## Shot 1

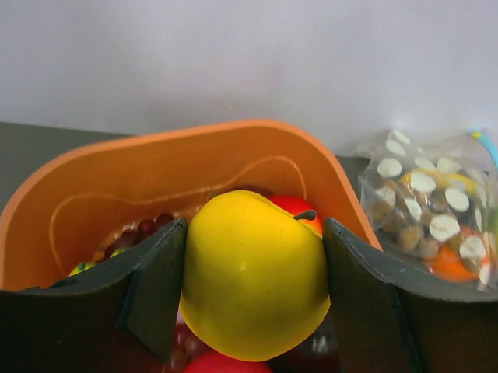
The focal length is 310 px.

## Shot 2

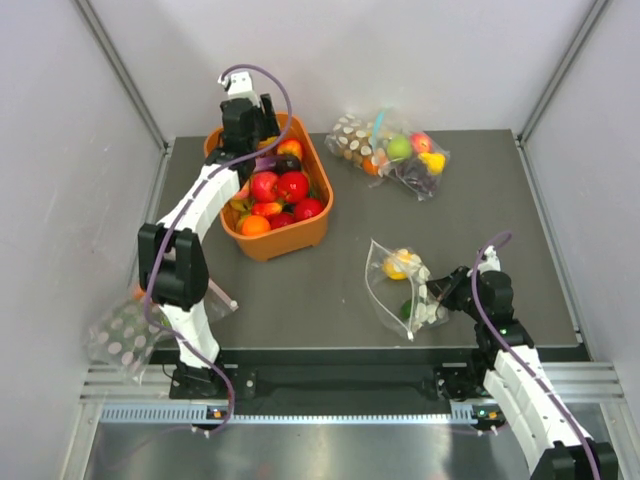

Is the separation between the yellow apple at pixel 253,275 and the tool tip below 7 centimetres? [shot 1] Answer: yes
